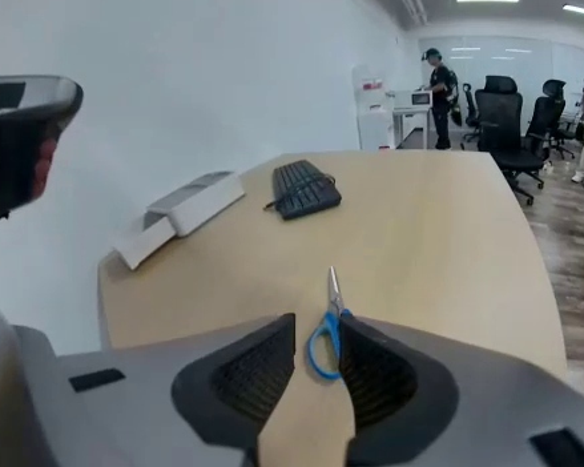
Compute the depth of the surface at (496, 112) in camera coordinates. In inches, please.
40.1 in.

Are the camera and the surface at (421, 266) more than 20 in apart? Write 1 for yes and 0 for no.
0

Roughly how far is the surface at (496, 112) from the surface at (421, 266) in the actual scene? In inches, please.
80.8 in.

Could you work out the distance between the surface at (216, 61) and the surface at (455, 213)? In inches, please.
40.3 in.

